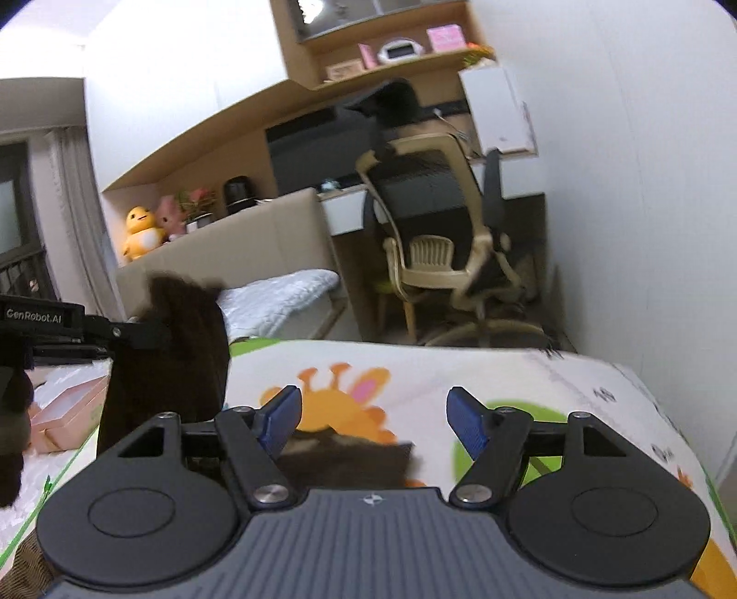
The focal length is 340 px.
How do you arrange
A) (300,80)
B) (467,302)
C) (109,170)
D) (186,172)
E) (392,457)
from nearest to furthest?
(392,457)
(467,302)
(300,80)
(109,170)
(186,172)

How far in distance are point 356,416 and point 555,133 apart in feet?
3.479

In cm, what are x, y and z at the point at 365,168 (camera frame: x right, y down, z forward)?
(-2.7, -51.3, 112.8)

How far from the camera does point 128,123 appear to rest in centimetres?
138.1

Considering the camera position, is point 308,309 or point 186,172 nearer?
point 308,309

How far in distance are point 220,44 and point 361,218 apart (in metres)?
1.168

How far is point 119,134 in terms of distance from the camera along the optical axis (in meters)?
1.416

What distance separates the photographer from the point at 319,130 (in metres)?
1.591

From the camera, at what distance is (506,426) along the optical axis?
8.3 centimetres

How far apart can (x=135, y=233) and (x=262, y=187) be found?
0.896 m

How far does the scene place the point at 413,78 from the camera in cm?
155.0

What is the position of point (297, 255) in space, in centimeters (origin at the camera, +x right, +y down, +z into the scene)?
(-31.9, -25.3, 140.8)

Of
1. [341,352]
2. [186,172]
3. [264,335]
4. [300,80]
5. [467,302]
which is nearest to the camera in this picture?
[341,352]

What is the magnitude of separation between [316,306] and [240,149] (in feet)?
4.183

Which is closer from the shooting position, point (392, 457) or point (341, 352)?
point (392, 457)

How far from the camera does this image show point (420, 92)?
158.1 cm

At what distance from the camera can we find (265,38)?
112.7cm

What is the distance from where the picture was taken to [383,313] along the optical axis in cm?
181.3

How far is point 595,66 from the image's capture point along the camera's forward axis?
0.470m

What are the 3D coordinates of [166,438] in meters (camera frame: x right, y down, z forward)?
(-0.051, 0.030, 0.069)

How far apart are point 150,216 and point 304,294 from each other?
150.4 centimetres

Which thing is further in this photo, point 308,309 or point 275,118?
point 275,118

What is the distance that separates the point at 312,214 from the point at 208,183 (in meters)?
1.055
